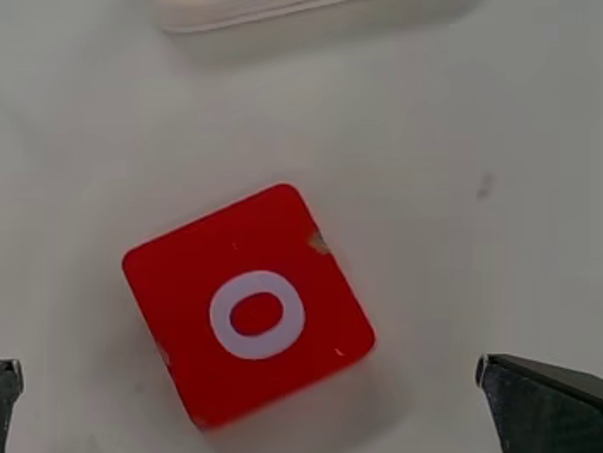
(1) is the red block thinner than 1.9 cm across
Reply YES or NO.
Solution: NO
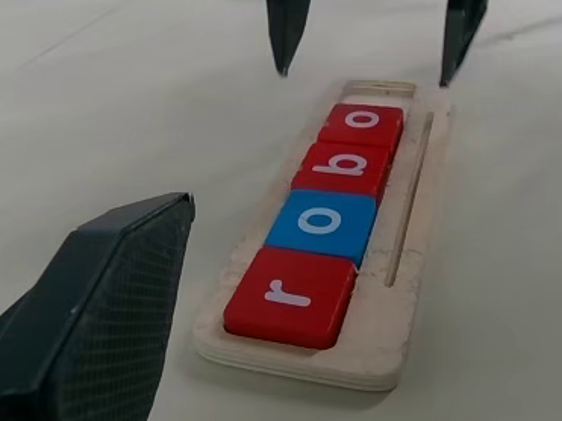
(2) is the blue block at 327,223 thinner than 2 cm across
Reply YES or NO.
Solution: NO
